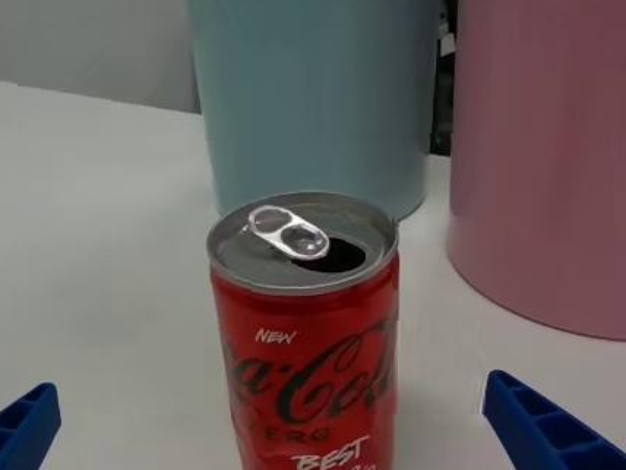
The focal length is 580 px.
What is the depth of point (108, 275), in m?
0.34
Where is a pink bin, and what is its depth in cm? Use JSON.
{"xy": [538, 179], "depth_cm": 24.1}
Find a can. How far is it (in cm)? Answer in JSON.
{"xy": [307, 309], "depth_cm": 13.8}
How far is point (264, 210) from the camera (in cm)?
16.7
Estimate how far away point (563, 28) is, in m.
0.21
